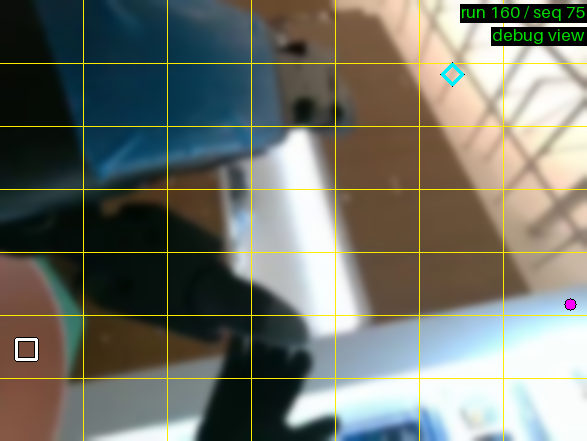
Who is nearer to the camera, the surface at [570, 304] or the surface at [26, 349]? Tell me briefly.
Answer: The surface at [26, 349], I think.
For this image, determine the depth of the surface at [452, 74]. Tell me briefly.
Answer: 3.18 m or so.
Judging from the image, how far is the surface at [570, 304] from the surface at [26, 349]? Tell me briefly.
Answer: Around 1.38 m, point to point.
